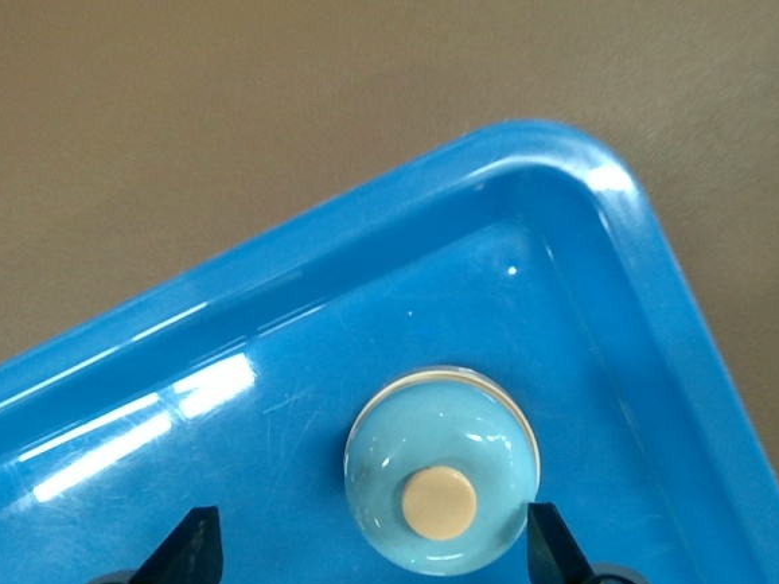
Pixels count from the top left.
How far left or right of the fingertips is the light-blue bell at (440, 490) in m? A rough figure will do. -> Approximately 0.02 metres to the right.
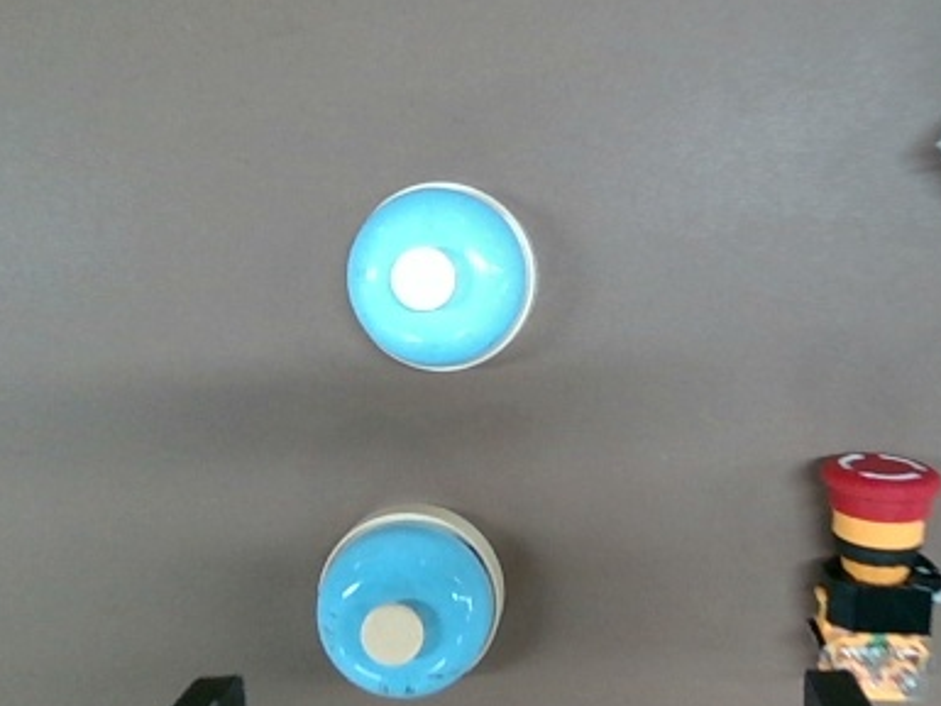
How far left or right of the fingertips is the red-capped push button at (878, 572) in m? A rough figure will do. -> Approximately 0.11 metres to the right.
